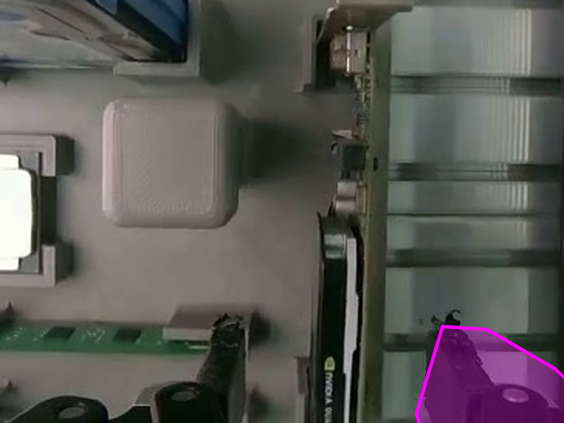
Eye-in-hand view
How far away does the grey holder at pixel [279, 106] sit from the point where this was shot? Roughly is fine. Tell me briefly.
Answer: Somewhere near 27 centimeters.
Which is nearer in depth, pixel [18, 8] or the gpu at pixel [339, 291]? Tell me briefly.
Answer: Pixel [18, 8] is nearer.
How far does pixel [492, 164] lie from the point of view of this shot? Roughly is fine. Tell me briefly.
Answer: Looks like 28 centimeters.
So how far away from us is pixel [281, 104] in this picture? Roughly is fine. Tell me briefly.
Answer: 27 centimeters or so.
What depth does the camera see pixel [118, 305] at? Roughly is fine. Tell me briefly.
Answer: Pixel [118, 305] sits about 28 centimeters away.
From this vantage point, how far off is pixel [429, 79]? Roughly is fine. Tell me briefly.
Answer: Pixel [429, 79] sits about 27 centimeters away.
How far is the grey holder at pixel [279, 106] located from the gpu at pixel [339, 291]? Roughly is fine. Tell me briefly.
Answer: About 10 centimeters apart.
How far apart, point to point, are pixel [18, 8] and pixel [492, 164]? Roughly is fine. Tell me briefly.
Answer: Straight line: 21 centimeters.
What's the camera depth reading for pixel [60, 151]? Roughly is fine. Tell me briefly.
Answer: That's 27 centimeters.
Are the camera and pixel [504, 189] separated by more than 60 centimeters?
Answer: no
